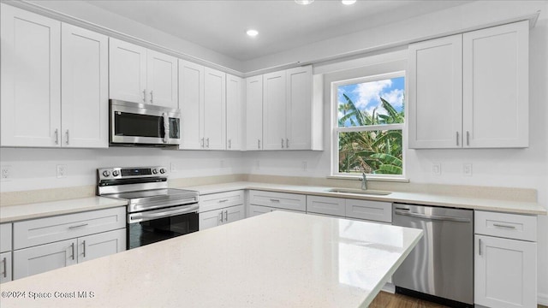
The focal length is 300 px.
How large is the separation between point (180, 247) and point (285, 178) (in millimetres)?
2970

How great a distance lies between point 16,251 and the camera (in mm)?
1955

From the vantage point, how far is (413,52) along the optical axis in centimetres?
290

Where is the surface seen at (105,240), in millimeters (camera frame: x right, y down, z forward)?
(-1357, 701, 2410)

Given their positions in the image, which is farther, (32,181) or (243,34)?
(243,34)

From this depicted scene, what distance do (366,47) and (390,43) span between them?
416 mm

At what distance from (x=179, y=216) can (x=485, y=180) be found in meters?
2.97

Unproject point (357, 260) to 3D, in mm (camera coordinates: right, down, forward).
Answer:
(307, 391, 1098)

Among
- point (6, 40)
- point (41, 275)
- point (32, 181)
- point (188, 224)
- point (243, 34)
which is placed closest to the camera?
point (41, 275)

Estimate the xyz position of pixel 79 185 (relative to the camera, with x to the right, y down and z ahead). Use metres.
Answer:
(-1.83, 0.29, 2.81)

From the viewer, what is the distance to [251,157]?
4.56 metres

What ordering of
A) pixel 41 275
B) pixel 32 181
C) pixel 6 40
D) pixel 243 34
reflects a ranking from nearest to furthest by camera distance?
pixel 41 275
pixel 6 40
pixel 32 181
pixel 243 34

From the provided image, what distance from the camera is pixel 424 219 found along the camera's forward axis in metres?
2.56

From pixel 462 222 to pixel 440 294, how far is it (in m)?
0.65

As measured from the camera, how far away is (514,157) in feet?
8.82

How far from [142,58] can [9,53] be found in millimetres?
1051

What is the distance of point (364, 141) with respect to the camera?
12.0ft

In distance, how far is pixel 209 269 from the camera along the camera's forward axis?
1.00 m

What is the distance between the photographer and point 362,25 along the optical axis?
343 cm

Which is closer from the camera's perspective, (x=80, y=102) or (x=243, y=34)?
(x=80, y=102)

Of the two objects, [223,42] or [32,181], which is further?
[223,42]

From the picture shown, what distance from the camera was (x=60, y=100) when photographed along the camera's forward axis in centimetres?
242

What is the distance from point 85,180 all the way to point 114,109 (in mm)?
762
